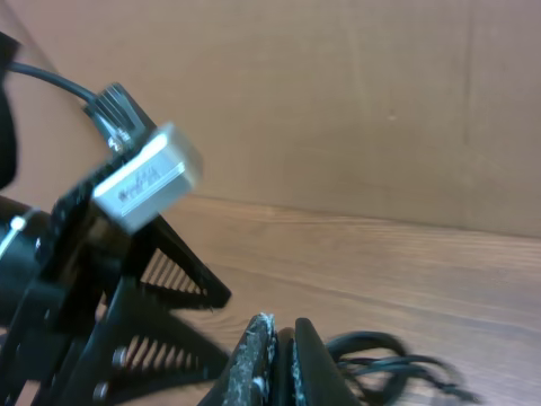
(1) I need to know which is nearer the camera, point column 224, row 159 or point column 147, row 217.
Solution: Point column 147, row 217.
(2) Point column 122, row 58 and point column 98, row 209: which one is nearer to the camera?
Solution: Point column 98, row 209.
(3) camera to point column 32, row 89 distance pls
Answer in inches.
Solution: 34 inches.
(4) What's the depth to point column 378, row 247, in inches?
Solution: 25 inches.
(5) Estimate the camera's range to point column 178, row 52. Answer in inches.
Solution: 24 inches.
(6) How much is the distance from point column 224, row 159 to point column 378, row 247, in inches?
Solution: 14 inches.
